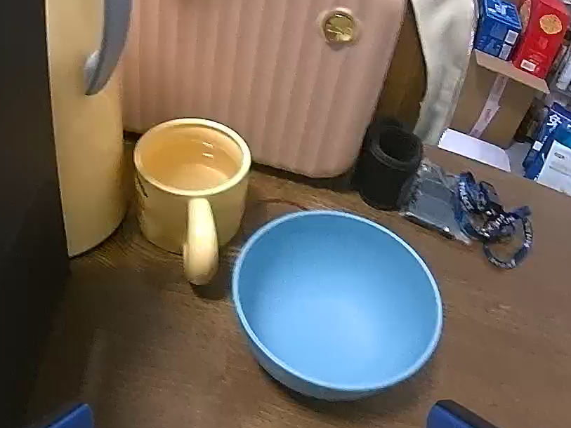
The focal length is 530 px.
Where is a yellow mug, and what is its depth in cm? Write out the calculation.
Pixel: (191, 163)
Endpoints: (137, 201), (244, 201)
Size in the image = 244 - 137 = 107 px
Real size ~ 9.0 cm
Depth = focal length * real size / size in the image = 530 * 9.0 / 107 = 44.6 cm
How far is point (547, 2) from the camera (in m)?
1.497
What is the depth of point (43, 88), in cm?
27.6
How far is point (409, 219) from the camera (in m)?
0.528
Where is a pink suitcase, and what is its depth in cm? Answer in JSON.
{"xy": [272, 43], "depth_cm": 41.6}
